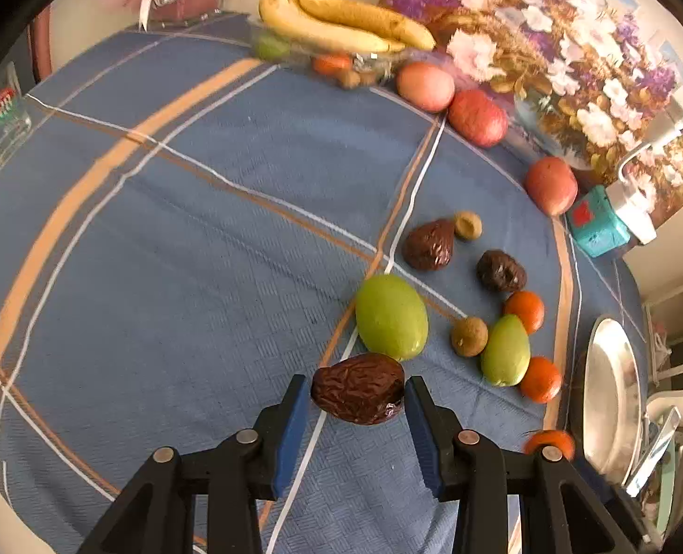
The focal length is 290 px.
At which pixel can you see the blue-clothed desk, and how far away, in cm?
(208,257), 15.2 cm

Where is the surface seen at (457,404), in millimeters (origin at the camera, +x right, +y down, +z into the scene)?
(75, 81, 161)

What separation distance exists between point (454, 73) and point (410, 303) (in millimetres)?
344

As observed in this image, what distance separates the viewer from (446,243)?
0.588 ft

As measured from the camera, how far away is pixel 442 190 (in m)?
0.235

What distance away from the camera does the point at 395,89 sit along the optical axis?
0.973 feet

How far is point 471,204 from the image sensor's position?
0.240 metres

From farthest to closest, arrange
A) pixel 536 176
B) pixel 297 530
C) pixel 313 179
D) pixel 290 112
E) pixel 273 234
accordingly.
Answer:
pixel 536 176 > pixel 290 112 > pixel 313 179 > pixel 273 234 > pixel 297 530

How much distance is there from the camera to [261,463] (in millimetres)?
64

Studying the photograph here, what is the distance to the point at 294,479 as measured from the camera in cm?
11.8

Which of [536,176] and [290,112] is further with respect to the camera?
[536,176]

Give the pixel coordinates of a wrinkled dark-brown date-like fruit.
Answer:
[357,389]

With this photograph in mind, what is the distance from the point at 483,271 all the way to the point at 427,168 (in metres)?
0.109

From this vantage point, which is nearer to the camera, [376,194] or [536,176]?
[376,194]

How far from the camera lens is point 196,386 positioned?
12.4 centimetres

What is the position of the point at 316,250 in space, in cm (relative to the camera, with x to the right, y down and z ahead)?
(-1.5, -1.6, 17.4)

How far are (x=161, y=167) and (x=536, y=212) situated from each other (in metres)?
0.381

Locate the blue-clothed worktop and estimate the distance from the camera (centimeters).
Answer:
[171,238], 14.9 centimeters

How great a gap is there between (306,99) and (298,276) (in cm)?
18.7

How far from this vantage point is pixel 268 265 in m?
0.162
